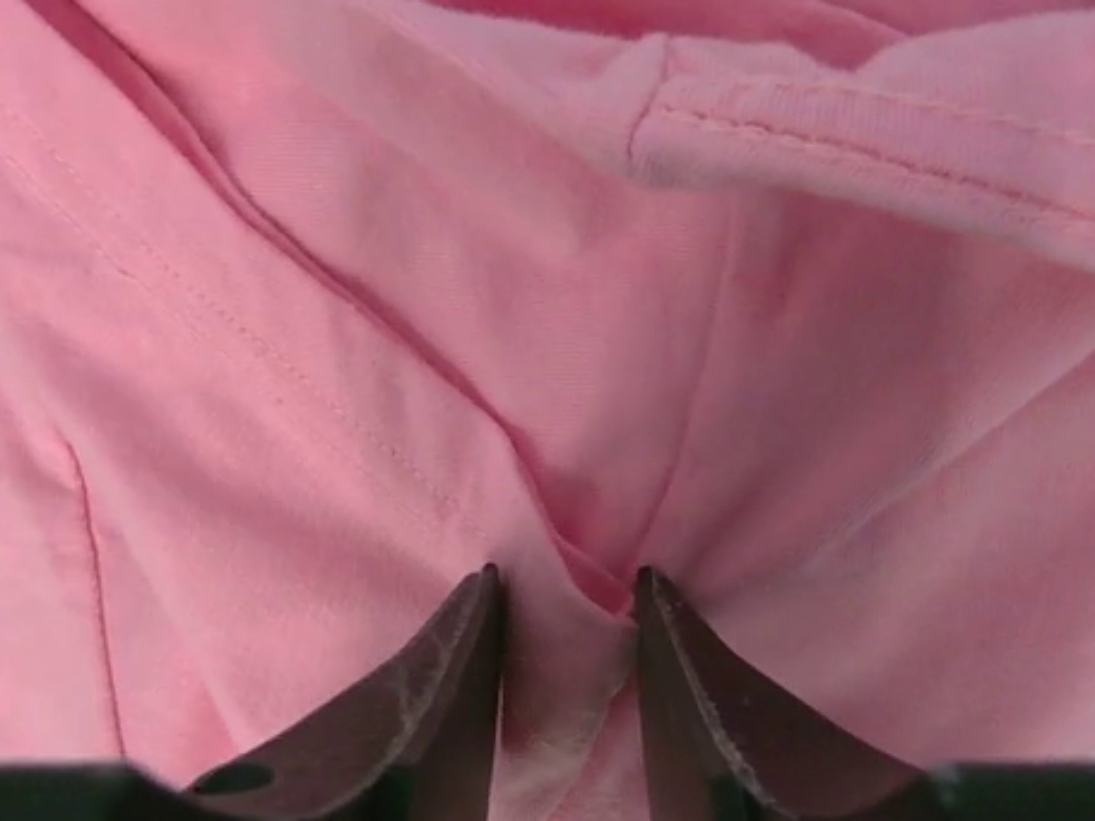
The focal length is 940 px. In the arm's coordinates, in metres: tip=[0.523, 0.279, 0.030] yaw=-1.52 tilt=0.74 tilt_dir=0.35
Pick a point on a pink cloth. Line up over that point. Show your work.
Pink cloth: at (297, 254)
Going straight down, the gripper lands at: (566, 598)
Offset right in the image ≈ -0.040 m
Offset up in the image ≈ 0.054 m
Image right, in the arm's axes = (cos(yaw), sin(yaw)) = (cos(-1.52), sin(-1.52)) = (0.051, -0.999)
Image up, in the arm's axes = (-sin(yaw), cos(yaw)) = (0.999, 0.051)
Move = offset right · image right + offset up · image up = -0.040 · (0.051, -0.999) + 0.054 · (0.999, 0.051) = (0.052, 0.043) m
Goal = tip + move = (0.523, 0.279) + (0.052, 0.043) = (0.575, 0.322) m
Distance to move = √(0.052² + 0.043²) = 0.067 m
Lined up before the move (within 0.02 m)? 0.067 ≥ 0.02, so no
